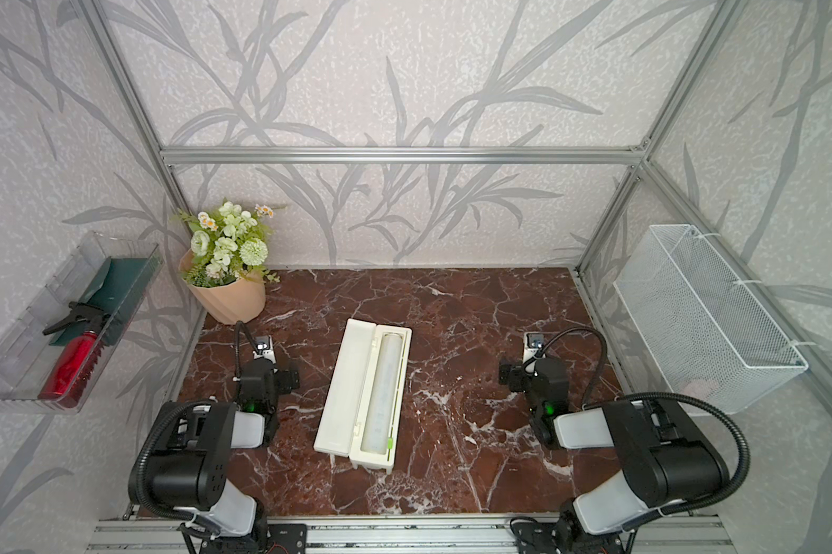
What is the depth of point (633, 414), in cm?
51.1
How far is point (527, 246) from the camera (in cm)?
122.6
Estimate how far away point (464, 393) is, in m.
0.958
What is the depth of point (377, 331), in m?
0.988
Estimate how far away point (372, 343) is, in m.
0.957
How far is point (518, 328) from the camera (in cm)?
108.6
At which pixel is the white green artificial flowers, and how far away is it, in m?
(243, 234), 0.884 m
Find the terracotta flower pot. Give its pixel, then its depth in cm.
(245, 297), 96.0 cm
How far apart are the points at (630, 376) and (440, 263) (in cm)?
61.8
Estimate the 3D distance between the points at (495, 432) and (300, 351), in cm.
53.6
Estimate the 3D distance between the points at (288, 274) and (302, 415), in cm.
47.9
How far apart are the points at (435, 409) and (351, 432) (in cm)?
22.6
